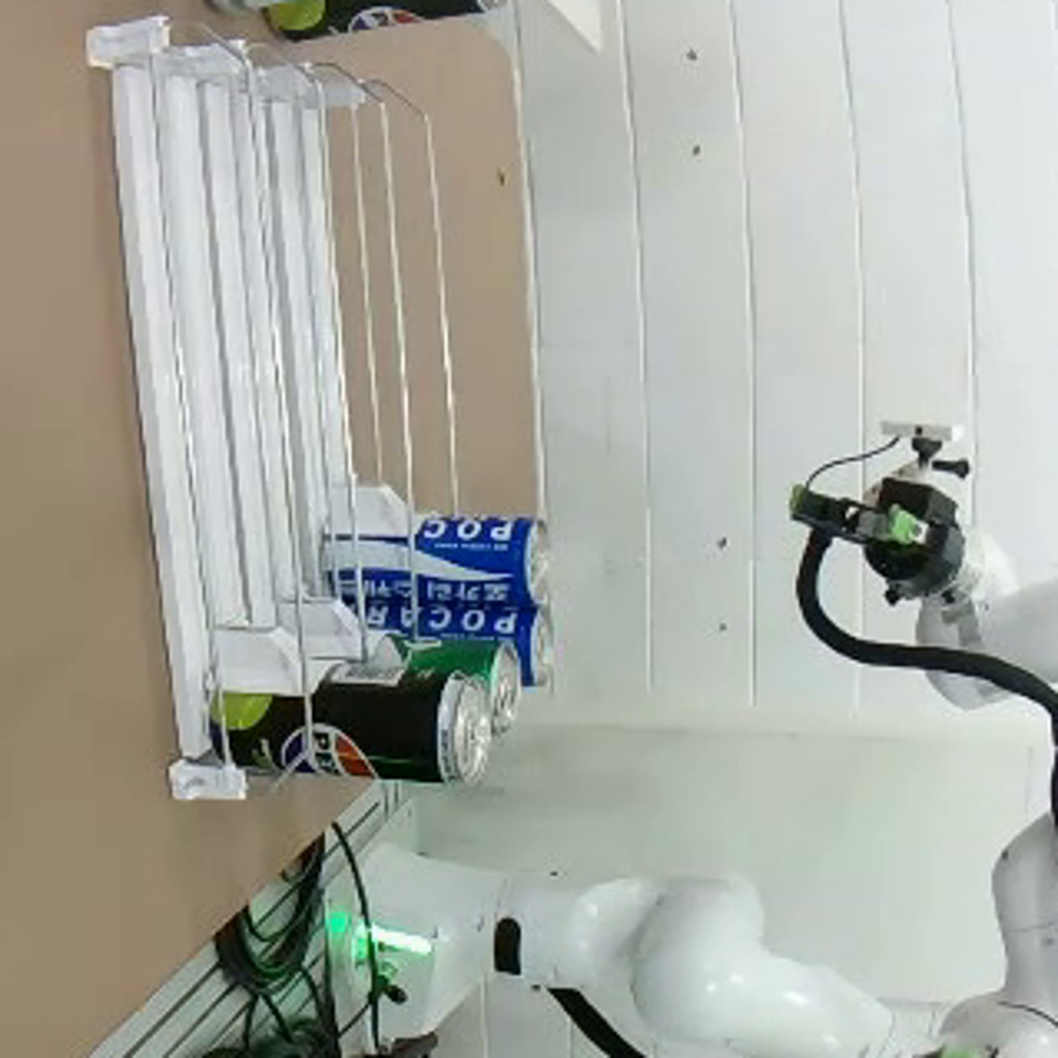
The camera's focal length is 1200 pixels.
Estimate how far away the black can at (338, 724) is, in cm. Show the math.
Real size: about 13.3 cm
Edge pixels: (220, 724), (489, 724)
Size in pixels = 489 - 220 = 269 px
Depth = focal length * real size / size in pixels = 1200 * 13.3 / 269 = 59.3 cm
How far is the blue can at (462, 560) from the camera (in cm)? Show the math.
Real size: about 13.1 cm
Edge pixels: (330, 560), (545, 560)
Size in pixels = 545 - 330 = 215 px
Depth = focal length * real size / size in pixels = 1200 * 13.1 / 215 = 73.1 cm
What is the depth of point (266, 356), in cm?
64.8
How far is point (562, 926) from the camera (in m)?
1.099
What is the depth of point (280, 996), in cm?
104.9
